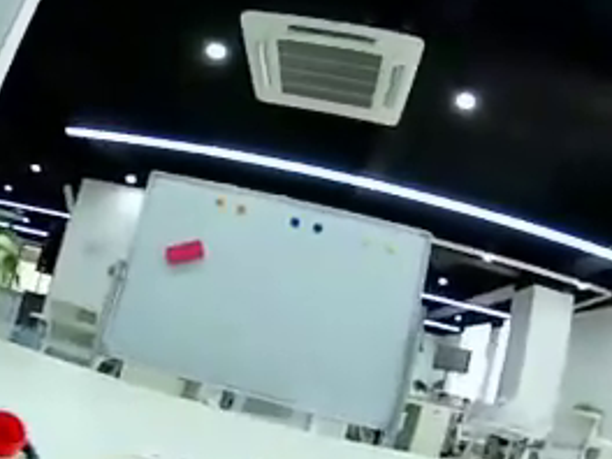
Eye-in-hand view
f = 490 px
What's the camera's distance to the whiteboard at pixel 267,293?
1) 2.83 m
2) 0.70 m
3) 1.40 m
3) 1.40 m
I wonder if the surface at 263,212 is further away from the camera than the surface at 497,130.
1) Yes
2) No
2) No
how far away is the surface at 300,397 from the camera in this shot
1) 1.34 m
2) 0.73 m
3) 2.45 m
1) 1.34 m
Nearer to camera: the surface at 485,142, or the surface at 404,392?
1) the surface at 404,392
2) the surface at 485,142
1) the surface at 404,392
What's the distance from my viewpoint to the surface at 251,130?
1) 7.15 m
2) 4.29 m
3) 1.54 m
4) 2.57 m
2) 4.29 m
how far the surface at 263,212 from the surface at 404,392
1) 0.18 m
2) 1.30 m
3) 0.35 m
4) 0.68 m
4) 0.68 m
How far is the surface at 256,121 from where the picture was taken?
1) 1.95 m
2) 0.92 m
3) 8.73 m
4) 4.13 m
4) 4.13 m
